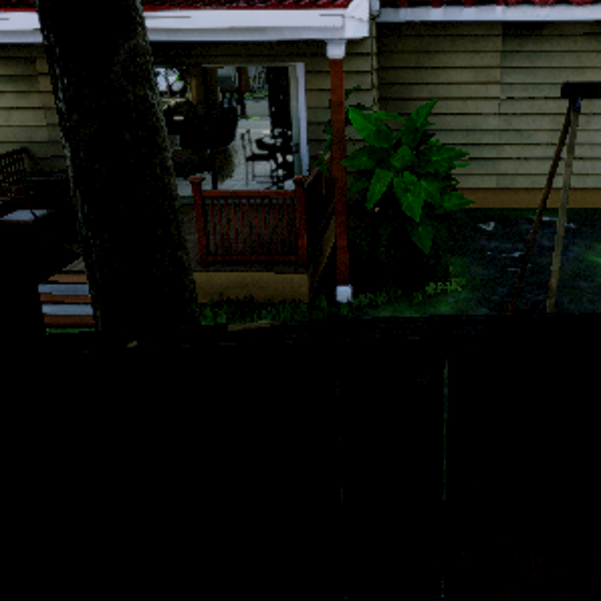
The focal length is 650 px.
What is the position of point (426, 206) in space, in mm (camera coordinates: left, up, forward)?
(-1343, 1015, 6627)

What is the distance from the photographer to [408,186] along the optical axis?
6151 millimetres

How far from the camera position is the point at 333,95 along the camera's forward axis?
6468 mm

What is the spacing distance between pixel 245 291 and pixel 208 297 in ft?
1.41

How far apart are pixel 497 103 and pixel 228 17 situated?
5.47 m

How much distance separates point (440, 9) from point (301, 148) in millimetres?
2975

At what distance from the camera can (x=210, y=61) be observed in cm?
943

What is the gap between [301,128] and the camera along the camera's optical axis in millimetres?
9565

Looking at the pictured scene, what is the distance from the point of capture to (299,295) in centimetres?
740

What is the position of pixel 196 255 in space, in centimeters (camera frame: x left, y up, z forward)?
(120, 60, 800)

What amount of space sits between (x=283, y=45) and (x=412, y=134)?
3.96 meters

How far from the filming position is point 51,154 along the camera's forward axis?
1044 centimetres

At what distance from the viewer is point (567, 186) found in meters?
4.87

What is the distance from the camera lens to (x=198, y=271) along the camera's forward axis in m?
7.49

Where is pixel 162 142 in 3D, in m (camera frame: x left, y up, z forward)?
(0.57, 0.68, 2.76)

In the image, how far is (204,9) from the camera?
20.1 ft

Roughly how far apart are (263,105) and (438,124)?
65.7 feet

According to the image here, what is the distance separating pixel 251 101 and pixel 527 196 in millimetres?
22724
